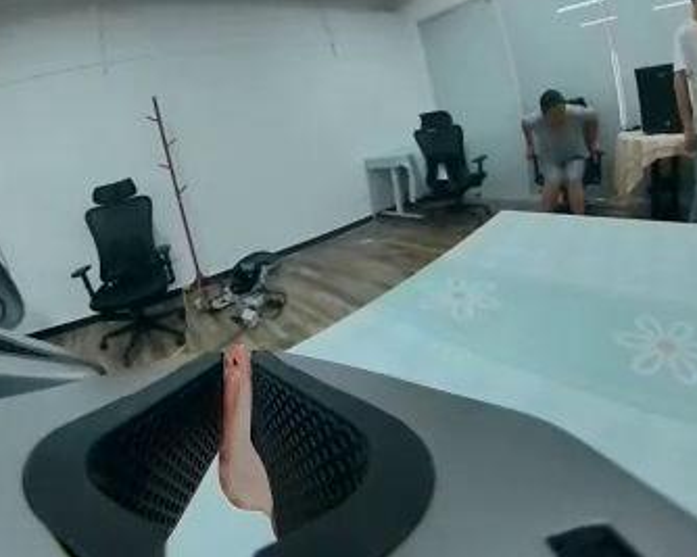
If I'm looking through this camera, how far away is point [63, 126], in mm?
Around 1496 mm
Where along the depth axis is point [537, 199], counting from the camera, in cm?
Around 338.1 cm
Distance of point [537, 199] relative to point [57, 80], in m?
Around 4.693 m
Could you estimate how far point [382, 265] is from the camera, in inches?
Around 103.5 in
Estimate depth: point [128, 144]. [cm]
Around 186.0 cm
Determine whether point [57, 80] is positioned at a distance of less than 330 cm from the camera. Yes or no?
Yes
